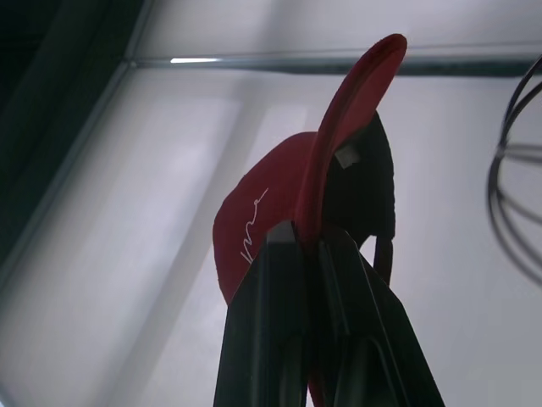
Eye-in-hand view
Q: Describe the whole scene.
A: A red and black cap with light script-like stitching is gripped between two dark fingers. Behind it is a plain white or grey surface with a metallic-looking edge, and dark loops of what looks like cable are on the right. The lighting is dim, and the upper left corner is dark.
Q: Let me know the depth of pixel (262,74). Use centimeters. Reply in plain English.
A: The photo places pixel (262,74) at a depth of 93 cm.
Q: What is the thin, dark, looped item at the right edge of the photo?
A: It looks like a coil of cable or wire.
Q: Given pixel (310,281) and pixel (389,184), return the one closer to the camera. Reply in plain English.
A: From the camera's viewpoint, the closer of pixel (310,281) and pixel (389,184) is pixel (310,281).
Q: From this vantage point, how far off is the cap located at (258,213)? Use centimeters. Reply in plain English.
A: Seen from the camera, the cap located at (258,213) lies at a depth of 15 cm.
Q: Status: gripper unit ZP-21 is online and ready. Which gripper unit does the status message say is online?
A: The status message says unit ZP-21 is online.
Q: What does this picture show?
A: A dark gripper is holding a red and black cap by its brim over a pale surface.
